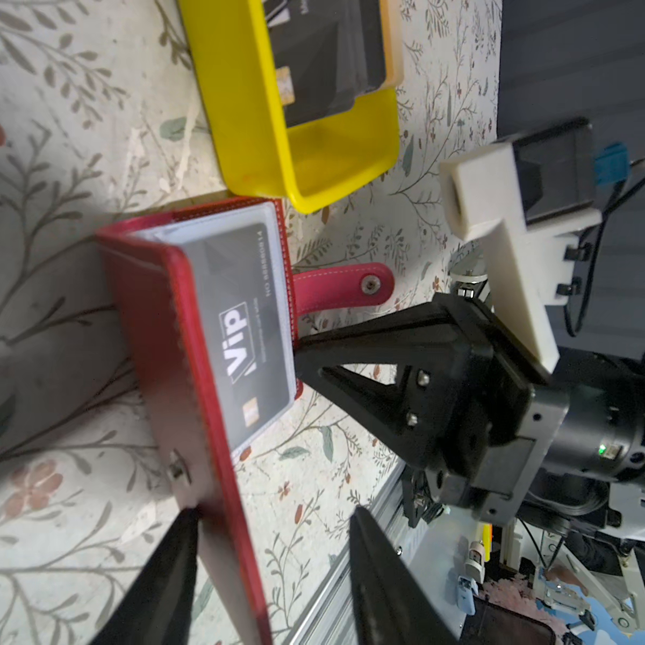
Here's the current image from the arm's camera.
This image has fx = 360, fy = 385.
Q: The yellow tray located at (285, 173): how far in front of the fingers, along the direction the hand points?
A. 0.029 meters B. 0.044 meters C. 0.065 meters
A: C
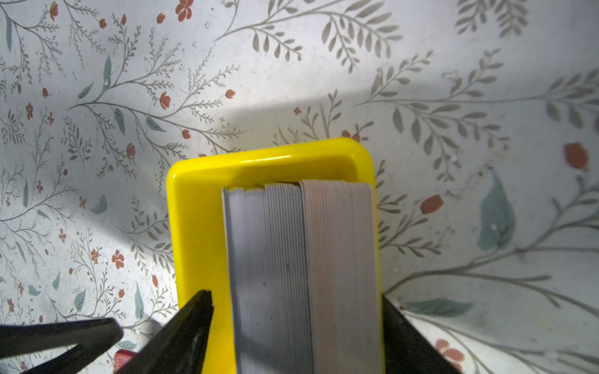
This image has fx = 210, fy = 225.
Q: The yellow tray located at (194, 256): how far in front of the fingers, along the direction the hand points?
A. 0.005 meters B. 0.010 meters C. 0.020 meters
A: C
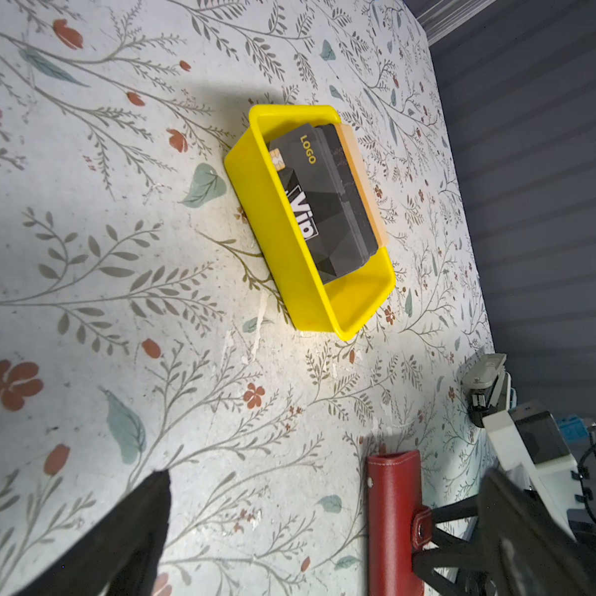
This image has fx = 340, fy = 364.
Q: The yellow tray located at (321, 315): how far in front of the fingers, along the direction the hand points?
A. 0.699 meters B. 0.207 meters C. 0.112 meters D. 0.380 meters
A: C
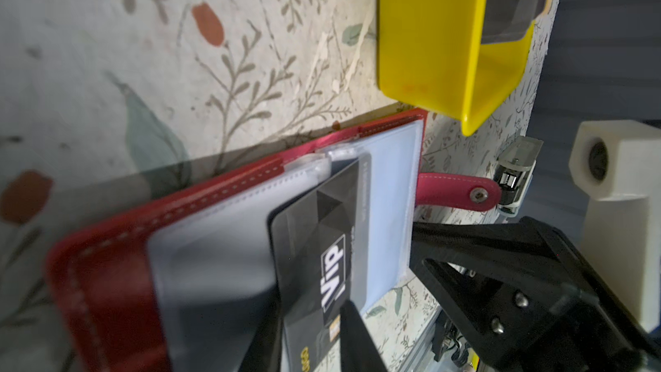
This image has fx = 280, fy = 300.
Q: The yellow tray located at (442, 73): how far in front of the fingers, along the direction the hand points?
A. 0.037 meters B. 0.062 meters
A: A
